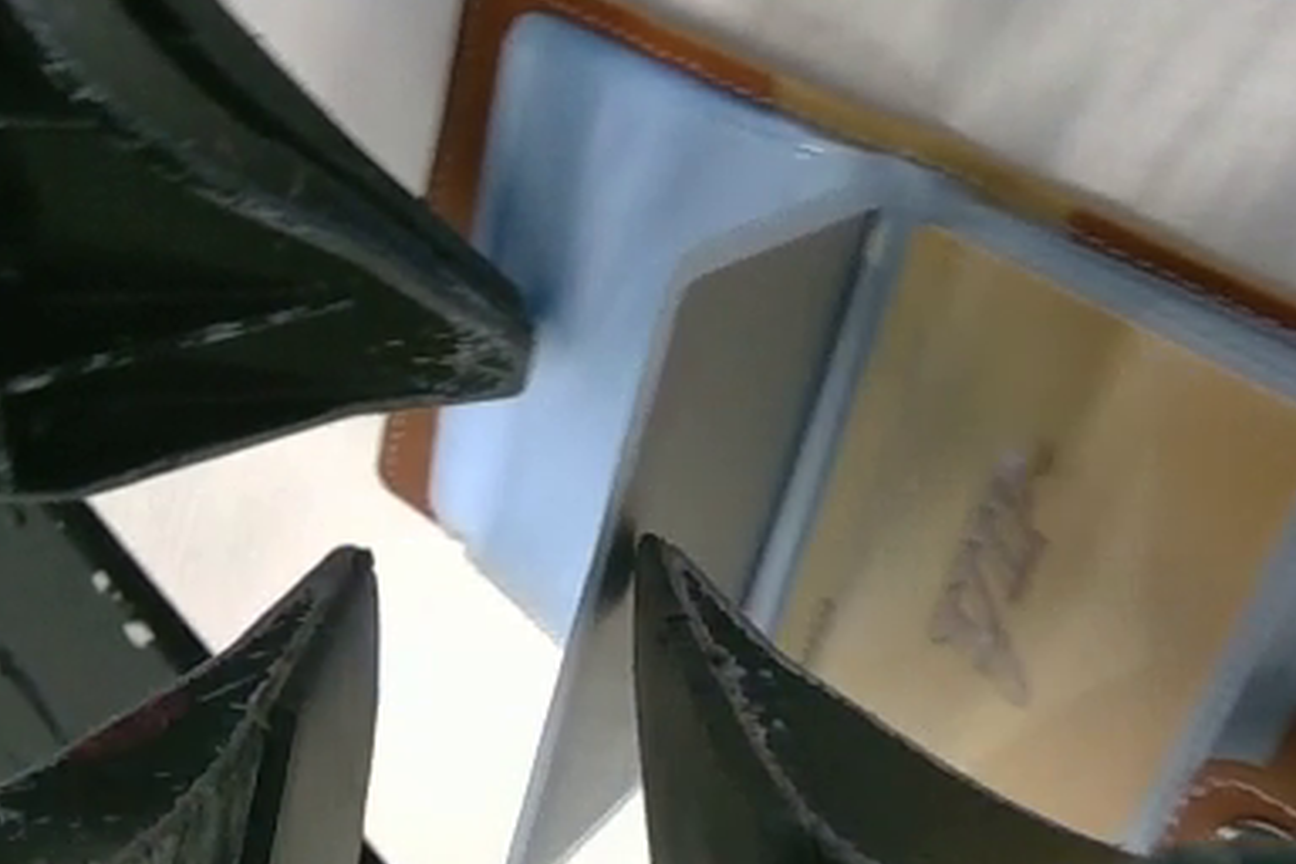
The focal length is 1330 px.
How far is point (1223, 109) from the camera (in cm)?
14.9
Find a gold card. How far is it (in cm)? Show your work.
Pixel: (1061, 497)
Edges: (842, 450), (1233, 635)
Size in pixels = sqrt((1233 - 842)**2 + (635 - 450)**2) = 433 px
Actual size ~ 5.1 cm
Depth = focal length * actual size / size in pixels = 1330 * 5.1 / 433 = 15.7 cm
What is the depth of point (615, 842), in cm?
24.1
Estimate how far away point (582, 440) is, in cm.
21.3
